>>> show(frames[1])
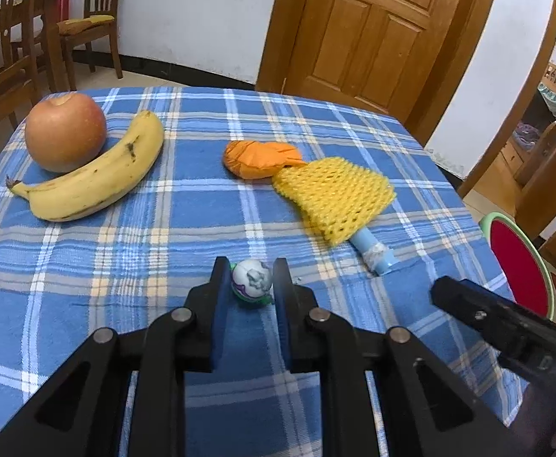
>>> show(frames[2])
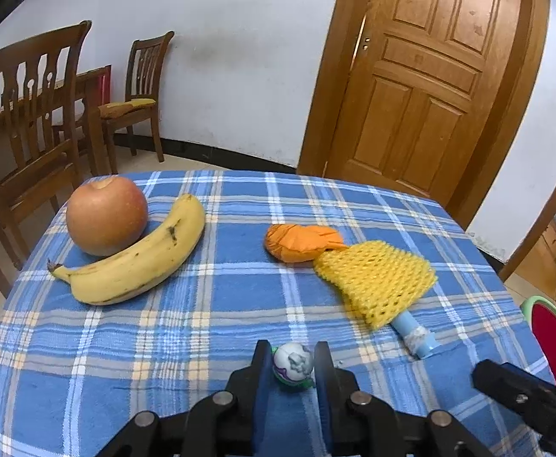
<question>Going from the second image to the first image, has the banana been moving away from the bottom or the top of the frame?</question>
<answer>the bottom</answer>
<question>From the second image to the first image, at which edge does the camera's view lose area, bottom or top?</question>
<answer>top</answer>
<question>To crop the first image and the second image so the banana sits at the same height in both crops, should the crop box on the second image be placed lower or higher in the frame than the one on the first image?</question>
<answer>lower</answer>
